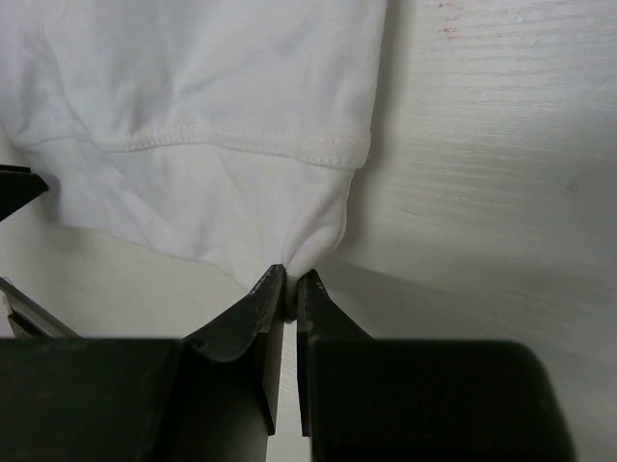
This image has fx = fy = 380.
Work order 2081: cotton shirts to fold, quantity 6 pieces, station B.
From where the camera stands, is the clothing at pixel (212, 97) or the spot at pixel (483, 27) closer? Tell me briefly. the spot at pixel (483, 27)
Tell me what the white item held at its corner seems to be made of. It seems to be made of soft woven or knitted fabric.
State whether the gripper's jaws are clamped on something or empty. Clamped on something
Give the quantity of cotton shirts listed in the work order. The work order lists 6 pieces.
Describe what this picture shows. A black robotic gripper pinches the corner of a white piece of fabric with stitched hems, lying on a pale surface.
